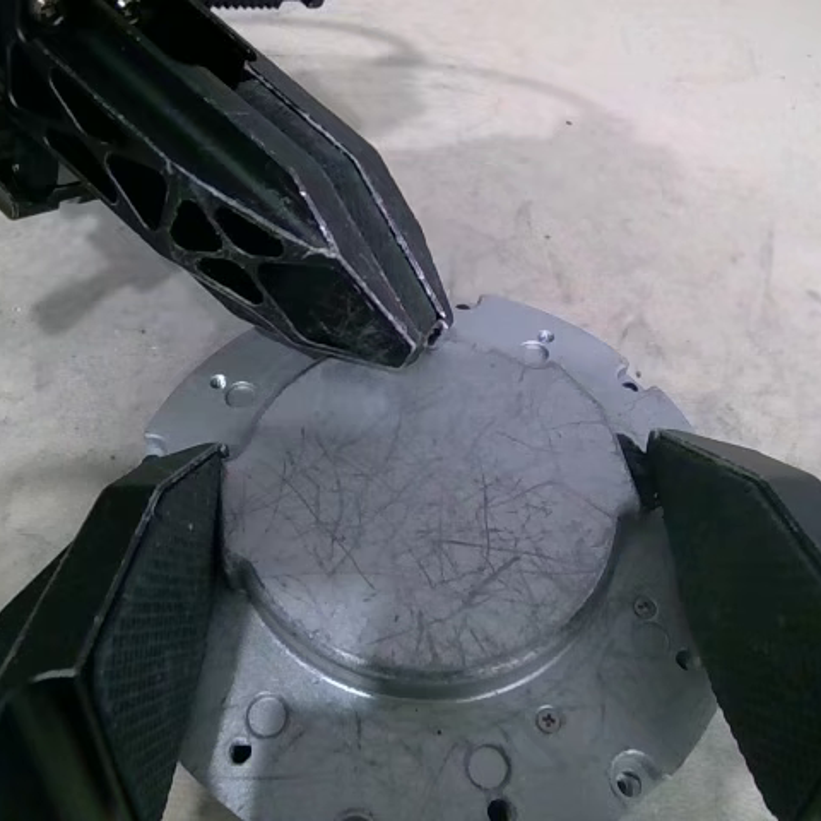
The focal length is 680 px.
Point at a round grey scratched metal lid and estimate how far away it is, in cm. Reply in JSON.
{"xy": [450, 633], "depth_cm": 8.2}
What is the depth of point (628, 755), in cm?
7.9
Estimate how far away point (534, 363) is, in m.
0.109
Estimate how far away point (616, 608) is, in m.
0.089
